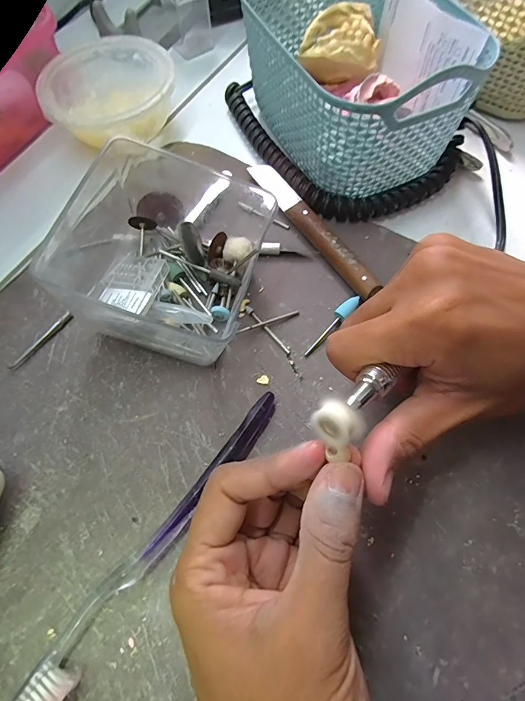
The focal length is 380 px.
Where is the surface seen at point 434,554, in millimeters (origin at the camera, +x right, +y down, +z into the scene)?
(84, 100, 187)

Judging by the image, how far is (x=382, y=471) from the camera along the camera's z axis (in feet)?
0.475

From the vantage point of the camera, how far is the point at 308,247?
0.872 feet

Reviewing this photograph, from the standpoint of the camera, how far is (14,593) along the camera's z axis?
0.184 m

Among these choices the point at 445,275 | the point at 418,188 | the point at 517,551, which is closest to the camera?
the point at 445,275

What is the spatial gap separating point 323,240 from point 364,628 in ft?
0.706

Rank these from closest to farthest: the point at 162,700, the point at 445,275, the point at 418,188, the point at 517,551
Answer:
1. the point at 445,275
2. the point at 162,700
3. the point at 517,551
4. the point at 418,188

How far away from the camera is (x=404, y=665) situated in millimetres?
170

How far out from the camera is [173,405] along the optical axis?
0.221m

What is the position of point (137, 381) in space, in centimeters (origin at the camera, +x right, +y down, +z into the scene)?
(-7.5, 1.8, 22.8)

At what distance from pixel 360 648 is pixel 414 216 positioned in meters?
0.265

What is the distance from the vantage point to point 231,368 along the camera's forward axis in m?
0.230

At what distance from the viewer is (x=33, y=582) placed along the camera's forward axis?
185 mm

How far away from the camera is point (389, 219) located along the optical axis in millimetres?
277

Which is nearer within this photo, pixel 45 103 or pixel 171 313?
pixel 171 313

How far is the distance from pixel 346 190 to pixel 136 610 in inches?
10.81

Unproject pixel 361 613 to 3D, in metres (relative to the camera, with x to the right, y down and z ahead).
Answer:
(0.046, 0.122, 0.178)

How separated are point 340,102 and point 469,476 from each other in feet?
0.703

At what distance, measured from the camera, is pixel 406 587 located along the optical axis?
0.182 m

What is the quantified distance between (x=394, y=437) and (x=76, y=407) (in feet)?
0.578

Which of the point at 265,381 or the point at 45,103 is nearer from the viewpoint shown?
the point at 265,381

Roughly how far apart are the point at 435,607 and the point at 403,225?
232mm

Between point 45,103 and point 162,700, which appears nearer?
point 162,700
